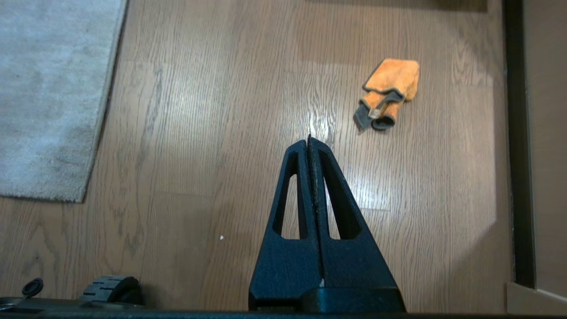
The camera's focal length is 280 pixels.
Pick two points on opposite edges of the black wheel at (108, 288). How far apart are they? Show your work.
Actual size ≈ 10.0 cm
Edge pixels: (87, 287), (140, 291)
Size in the image = sqrt((140 - 87)^2 + (291 - 287)^2) = 53 px
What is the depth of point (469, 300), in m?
0.55
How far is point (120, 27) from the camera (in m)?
0.67
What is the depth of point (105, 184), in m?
0.61
